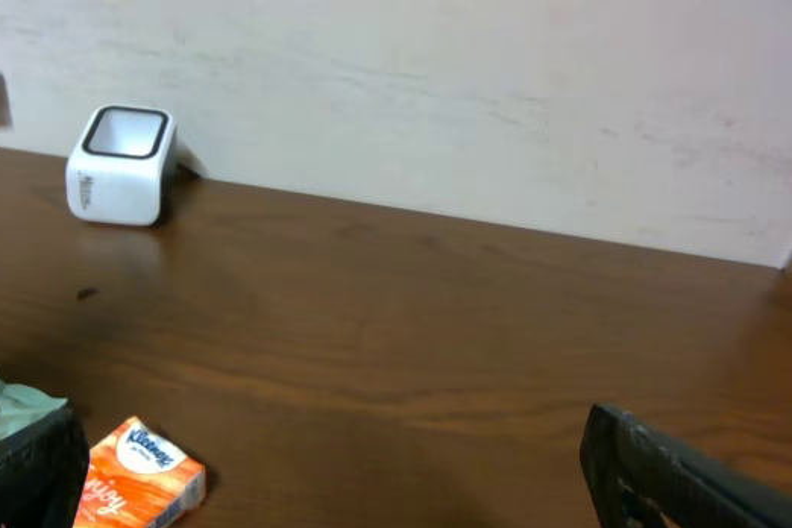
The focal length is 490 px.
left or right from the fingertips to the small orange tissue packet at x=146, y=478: Left
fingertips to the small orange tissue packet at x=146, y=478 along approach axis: 92 millimeters
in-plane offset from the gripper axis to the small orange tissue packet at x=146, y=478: 83 millimeters left and 109 millimeters down
